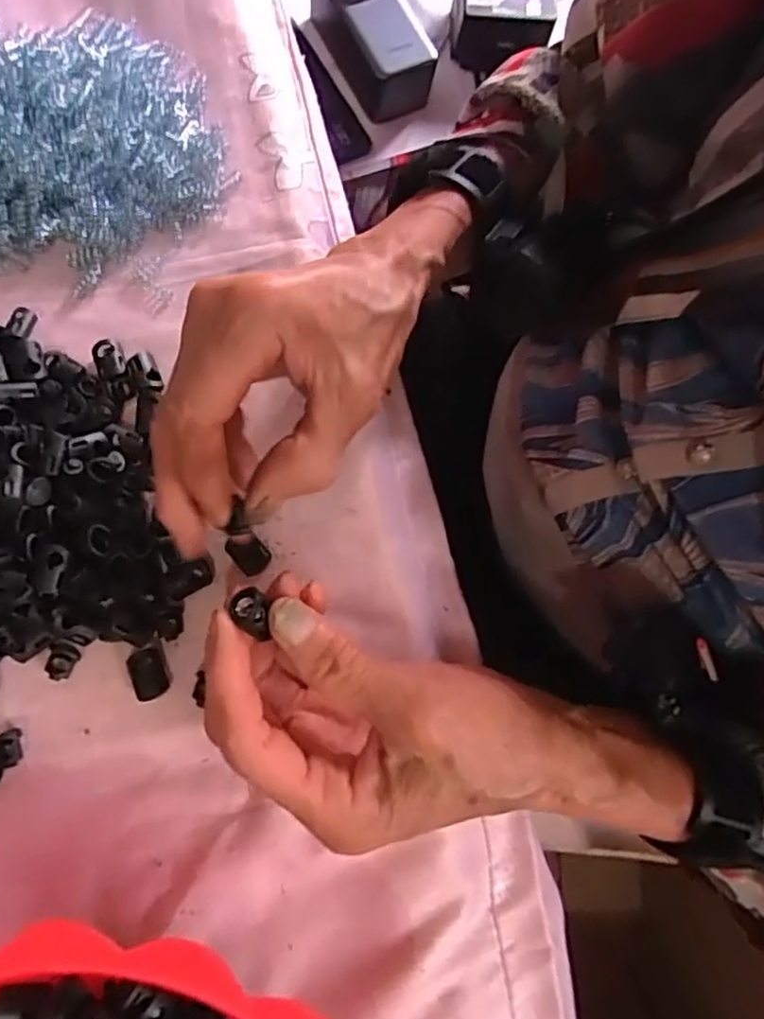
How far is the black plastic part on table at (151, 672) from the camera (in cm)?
27.8
